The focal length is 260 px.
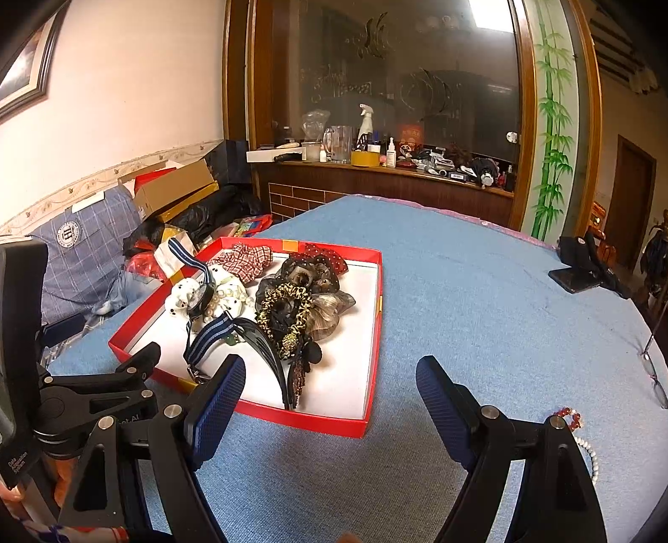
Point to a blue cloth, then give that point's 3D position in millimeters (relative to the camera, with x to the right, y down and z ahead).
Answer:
(462, 292), at (182, 27, 336)

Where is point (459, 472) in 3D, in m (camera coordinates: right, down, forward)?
(0.093, 0.143, 0.129)

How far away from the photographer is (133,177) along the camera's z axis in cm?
104.0

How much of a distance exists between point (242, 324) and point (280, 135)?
4.426 feet

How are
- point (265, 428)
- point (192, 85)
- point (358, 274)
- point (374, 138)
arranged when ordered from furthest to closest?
point (192, 85), point (374, 138), point (358, 274), point (265, 428)

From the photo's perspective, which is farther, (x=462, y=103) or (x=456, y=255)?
(x=462, y=103)

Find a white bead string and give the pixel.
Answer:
(591, 454)

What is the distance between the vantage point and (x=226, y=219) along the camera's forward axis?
1.101m

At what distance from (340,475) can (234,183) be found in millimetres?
1360

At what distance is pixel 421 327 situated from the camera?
275mm

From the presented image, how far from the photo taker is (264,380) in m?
0.205

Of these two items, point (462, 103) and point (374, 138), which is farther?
point (374, 138)

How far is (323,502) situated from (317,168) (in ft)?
3.458

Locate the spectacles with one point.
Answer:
[653,375]

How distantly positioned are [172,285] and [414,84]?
104.9cm

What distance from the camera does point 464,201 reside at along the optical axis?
75.6 centimetres

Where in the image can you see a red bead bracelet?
(568, 416)

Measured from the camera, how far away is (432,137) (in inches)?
33.80

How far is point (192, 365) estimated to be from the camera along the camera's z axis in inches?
7.61

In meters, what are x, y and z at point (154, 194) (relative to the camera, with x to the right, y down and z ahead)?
(-0.718, -0.325, 0.833)

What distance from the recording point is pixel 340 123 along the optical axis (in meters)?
1.068
